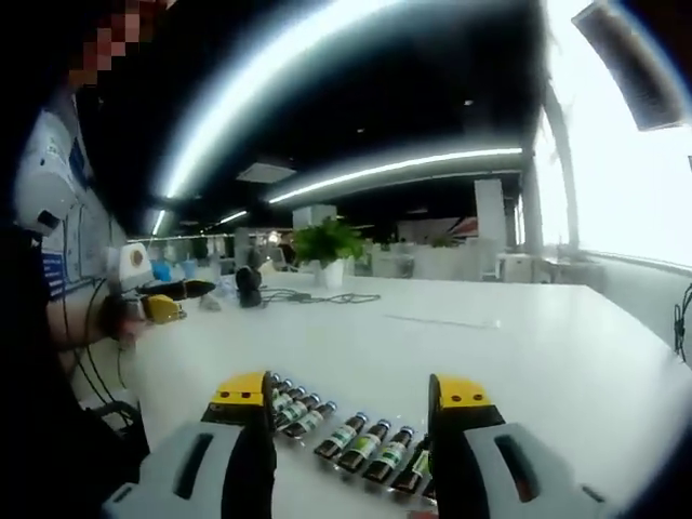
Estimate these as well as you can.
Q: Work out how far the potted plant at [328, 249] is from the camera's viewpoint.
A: 98 centimeters
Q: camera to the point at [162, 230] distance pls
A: 417 centimeters
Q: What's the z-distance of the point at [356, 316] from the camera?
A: 59 centimeters
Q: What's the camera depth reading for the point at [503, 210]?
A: 366 centimeters
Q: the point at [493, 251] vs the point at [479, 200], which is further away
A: the point at [479, 200]
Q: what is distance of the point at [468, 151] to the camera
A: 317 centimeters
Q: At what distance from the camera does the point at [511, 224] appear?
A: 363 centimeters
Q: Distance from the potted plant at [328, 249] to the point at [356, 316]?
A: 45 centimeters
